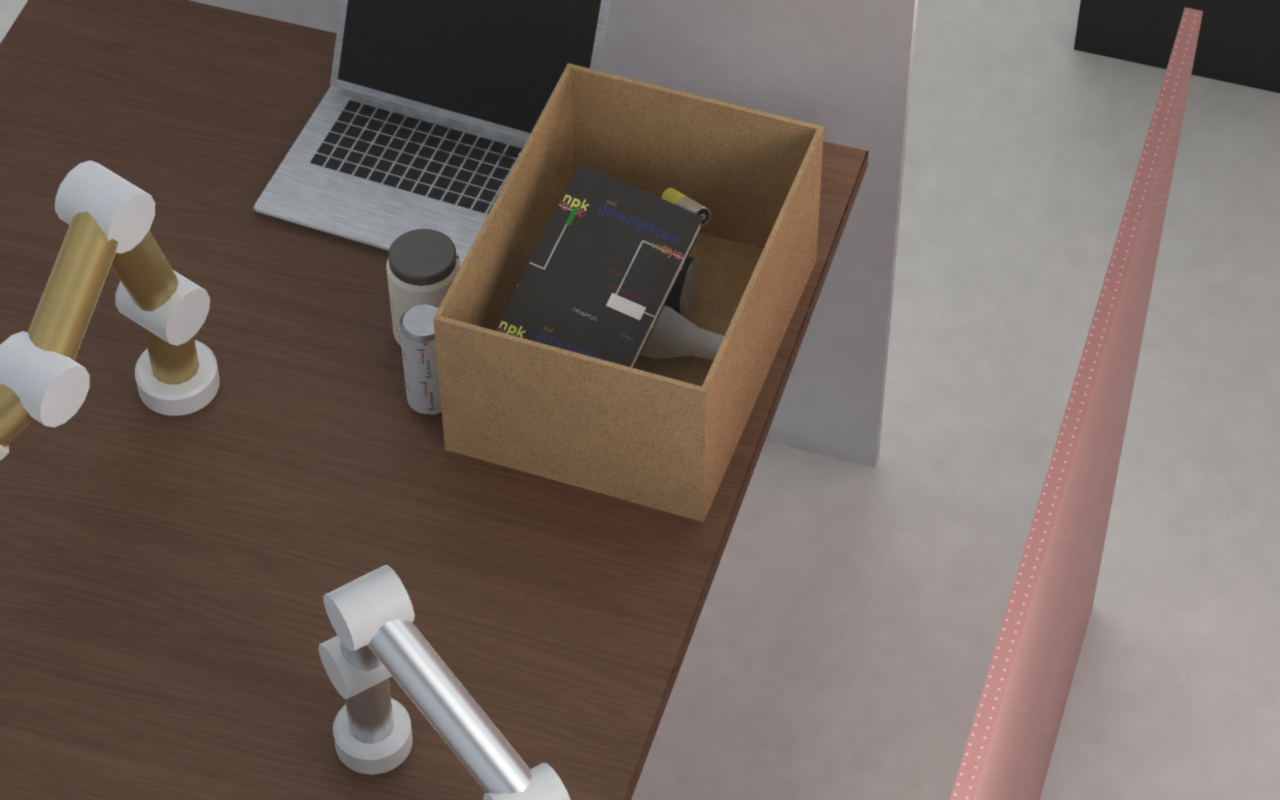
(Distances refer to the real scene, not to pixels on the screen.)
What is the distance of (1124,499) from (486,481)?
51.21 inches

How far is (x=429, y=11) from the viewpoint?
11.869 ft

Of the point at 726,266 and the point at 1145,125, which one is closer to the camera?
the point at 726,266

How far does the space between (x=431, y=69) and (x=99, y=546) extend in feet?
2.43

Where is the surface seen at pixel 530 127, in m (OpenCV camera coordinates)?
(-0.130, -0.323, 3.627)

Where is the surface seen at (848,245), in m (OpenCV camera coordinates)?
(0.274, -0.203, 4.010)

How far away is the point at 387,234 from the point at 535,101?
24.5 centimetres

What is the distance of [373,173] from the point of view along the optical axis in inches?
141.76

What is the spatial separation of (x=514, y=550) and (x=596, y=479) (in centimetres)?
11.9

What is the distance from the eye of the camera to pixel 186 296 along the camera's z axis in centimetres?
326.5

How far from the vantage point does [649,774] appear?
4.03 m

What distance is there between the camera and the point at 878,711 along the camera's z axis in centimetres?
408.7

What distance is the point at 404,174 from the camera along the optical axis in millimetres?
3601

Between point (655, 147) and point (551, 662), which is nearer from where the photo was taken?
point (551, 662)

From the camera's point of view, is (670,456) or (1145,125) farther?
(1145,125)

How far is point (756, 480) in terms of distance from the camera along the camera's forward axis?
4335 mm

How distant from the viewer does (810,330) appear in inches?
163.94

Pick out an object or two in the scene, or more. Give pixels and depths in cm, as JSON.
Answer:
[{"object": "battery", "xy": [686, 203], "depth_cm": 336.8}, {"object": "can", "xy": [420, 359], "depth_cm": 330.6}]
